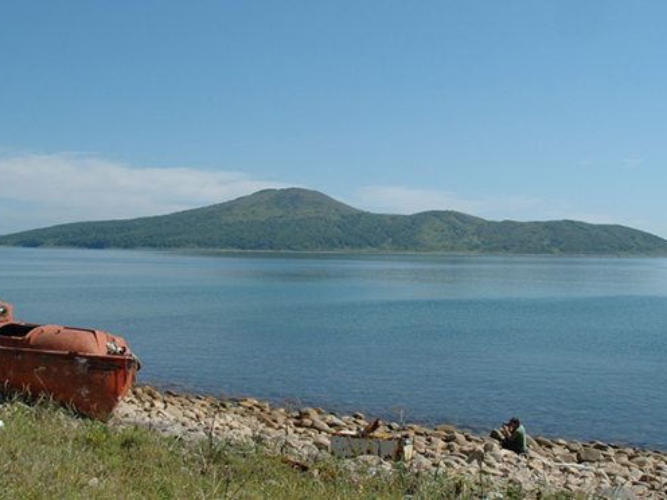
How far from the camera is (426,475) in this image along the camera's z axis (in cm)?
980

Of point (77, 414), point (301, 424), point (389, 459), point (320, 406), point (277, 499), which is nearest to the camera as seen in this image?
point (277, 499)

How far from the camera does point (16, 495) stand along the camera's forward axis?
19.5 ft

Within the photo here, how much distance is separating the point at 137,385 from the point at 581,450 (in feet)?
44.0

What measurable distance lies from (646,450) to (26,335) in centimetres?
1532

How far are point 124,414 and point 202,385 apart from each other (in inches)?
296

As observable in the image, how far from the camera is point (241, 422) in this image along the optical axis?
1772cm

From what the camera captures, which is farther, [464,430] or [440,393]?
[440,393]

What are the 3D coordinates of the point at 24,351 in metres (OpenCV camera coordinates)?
(-6.94, 2.29, 15.65)

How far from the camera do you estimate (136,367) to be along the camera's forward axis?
1619cm

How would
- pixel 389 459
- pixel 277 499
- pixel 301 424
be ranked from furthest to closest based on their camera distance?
1. pixel 301 424
2. pixel 389 459
3. pixel 277 499

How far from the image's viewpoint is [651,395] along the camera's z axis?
24513 mm

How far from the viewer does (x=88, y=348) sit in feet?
51.3

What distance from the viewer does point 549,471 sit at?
14190 millimetres

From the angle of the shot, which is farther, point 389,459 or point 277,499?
point 389,459

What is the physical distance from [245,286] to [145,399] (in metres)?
58.2

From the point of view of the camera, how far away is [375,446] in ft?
41.4

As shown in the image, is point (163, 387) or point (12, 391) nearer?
point (12, 391)

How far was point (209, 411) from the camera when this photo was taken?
18918 millimetres

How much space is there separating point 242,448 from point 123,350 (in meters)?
8.54

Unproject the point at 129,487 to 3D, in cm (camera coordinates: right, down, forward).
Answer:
(-209, 243, 716)

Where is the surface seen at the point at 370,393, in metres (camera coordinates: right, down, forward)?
(1.23, 4.81, 23.71)

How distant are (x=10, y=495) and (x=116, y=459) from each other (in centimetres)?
227
